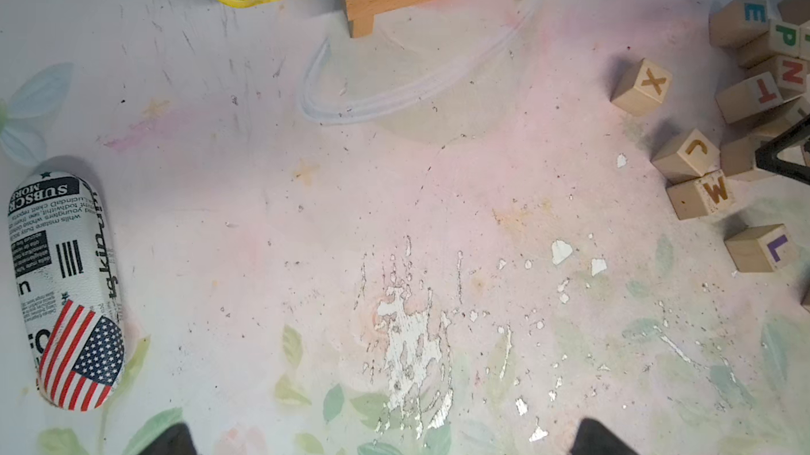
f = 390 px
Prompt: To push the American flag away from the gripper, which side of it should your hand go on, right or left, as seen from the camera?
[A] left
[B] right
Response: [B]

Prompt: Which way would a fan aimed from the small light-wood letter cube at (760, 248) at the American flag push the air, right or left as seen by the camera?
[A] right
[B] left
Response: [B]

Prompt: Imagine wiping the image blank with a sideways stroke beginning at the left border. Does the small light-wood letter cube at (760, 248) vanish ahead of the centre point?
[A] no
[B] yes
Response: [A]

